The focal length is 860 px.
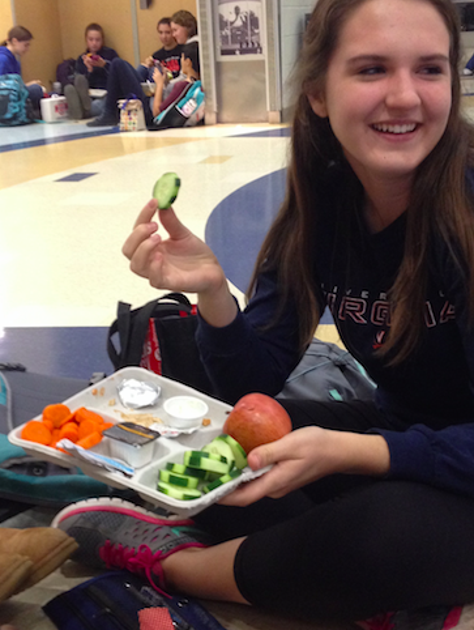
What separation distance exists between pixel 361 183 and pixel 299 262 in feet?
0.44

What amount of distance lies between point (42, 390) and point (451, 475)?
33.5 inches

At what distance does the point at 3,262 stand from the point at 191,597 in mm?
1722

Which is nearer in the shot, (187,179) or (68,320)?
(68,320)

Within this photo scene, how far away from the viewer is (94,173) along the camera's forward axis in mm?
3793

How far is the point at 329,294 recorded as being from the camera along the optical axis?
1.15 metres

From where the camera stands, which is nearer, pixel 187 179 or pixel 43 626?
pixel 43 626

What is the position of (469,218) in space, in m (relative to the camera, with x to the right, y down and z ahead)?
(0.25, -0.10, 0.93)

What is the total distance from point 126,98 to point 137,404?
1316mm

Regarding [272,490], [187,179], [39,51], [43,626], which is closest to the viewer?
[272,490]

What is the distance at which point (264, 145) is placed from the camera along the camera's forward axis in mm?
2592

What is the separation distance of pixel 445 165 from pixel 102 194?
261 cm

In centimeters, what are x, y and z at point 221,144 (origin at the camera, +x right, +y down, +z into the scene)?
(-5, -57, 286)

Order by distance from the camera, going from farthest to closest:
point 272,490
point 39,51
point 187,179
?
point 187,179
point 39,51
point 272,490

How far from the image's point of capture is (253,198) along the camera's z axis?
3306mm

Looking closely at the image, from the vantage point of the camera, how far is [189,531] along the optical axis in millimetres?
1280

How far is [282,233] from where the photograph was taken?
1182mm

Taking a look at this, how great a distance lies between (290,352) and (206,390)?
0.29 meters

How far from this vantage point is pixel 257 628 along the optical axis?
1.13 meters

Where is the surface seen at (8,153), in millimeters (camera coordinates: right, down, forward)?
(-1193, -841, 4462)

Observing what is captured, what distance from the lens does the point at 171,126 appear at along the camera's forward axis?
2014 millimetres

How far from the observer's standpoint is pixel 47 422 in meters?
1.11

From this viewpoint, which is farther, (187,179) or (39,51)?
(187,179)
